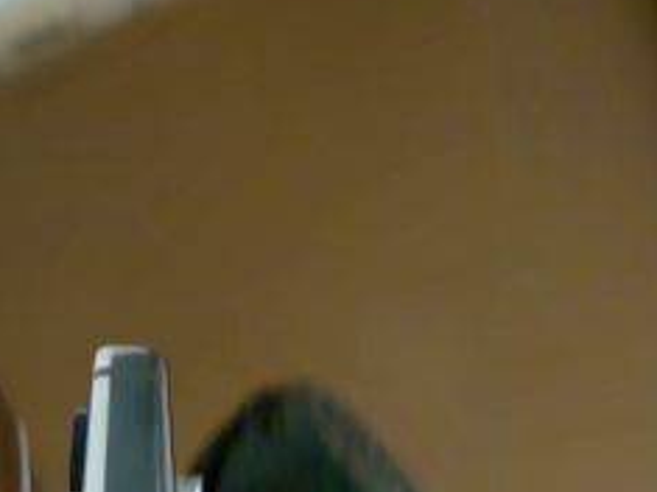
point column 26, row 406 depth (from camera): 963 mm
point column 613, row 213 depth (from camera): 975 mm
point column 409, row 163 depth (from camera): 956 mm
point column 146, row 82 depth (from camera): 931 mm
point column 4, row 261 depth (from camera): 945 mm
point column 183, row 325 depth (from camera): 959 mm
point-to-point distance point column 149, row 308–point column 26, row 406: 181 mm
